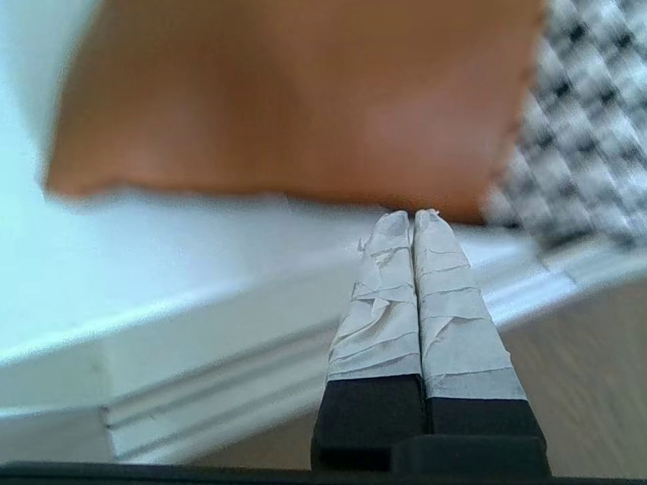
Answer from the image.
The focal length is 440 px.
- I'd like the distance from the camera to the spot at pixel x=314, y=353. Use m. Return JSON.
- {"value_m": 0.703}
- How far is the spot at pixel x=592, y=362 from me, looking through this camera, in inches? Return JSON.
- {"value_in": 32.9}
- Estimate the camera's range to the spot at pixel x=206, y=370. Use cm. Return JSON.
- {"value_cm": 67.0}
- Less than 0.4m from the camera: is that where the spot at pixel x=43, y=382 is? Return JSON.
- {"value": false}
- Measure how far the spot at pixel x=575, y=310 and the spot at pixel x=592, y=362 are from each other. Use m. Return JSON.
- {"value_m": 0.107}
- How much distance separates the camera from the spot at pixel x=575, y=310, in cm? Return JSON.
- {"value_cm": 88.1}
